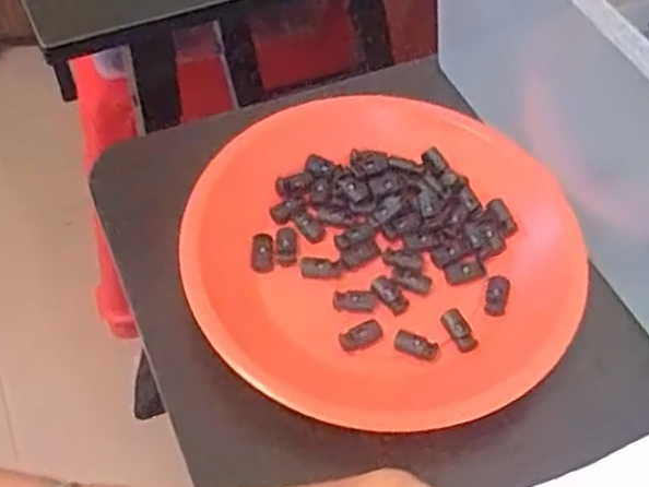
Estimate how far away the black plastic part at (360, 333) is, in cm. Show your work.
Opposite edges: (341, 347), (381, 327)
Physical size ≈ 2.2 cm
Size in pixels = √((381 - 341)² + (347 - 327)²) = 45 px
Focal length ≈ 770 px
Distance from the camera = focal length × physical size / size in pixels = 770 × 2.2 / 45 = 37.6 cm
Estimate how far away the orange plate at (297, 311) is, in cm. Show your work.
Opposite edges: (179, 263), (588, 263)
Physical size ≈ 20.8 cm
Size in pixels = 588 - 179 = 409 px
Distance from the camera = focal length × physical size / size in pixels = 770 × 20.8 / 409 = 39.2 cm
